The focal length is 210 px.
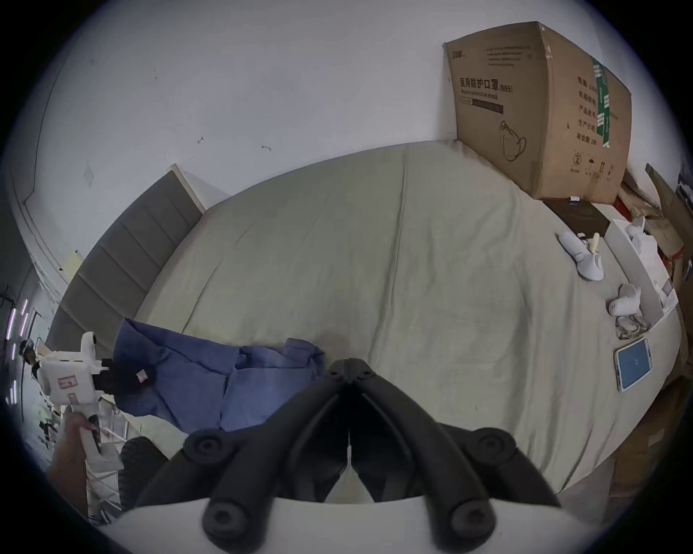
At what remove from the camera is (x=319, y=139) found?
81.9cm

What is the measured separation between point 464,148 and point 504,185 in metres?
0.35

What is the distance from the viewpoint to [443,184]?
488 millimetres

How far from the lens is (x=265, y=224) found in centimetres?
59.8

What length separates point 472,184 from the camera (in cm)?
45.9

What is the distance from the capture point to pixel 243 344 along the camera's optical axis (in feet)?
1.08

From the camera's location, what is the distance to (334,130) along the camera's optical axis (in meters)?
0.79

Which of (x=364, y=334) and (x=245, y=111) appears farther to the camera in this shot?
(x=245, y=111)

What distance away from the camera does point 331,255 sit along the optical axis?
0.41 m

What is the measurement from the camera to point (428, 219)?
40.5 cm

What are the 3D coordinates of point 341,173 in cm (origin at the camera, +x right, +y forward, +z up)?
(-1.6, 69.7, 38.4)

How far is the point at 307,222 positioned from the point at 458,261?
1.233 feet

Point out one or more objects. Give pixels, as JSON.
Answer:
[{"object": "tablet", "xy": [634, 364]}]

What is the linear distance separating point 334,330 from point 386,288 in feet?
0.34

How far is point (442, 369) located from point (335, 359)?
0.14 metres

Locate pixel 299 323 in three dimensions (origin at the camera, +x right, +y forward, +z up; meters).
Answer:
(-0.077, 0.327, -0.076)

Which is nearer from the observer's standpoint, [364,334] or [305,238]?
[364,334]

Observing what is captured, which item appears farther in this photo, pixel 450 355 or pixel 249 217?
pixel 249 217
